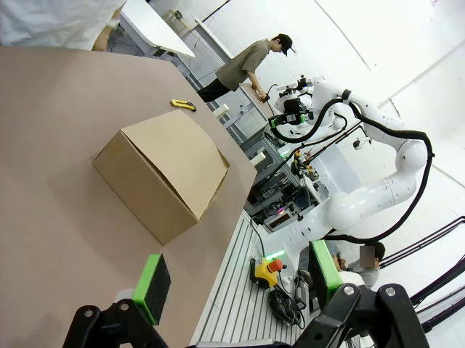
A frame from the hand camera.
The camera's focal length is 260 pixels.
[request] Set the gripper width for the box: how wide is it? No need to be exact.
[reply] 7 in
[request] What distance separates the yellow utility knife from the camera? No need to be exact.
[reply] 35 in
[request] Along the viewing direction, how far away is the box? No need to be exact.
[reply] 15 in
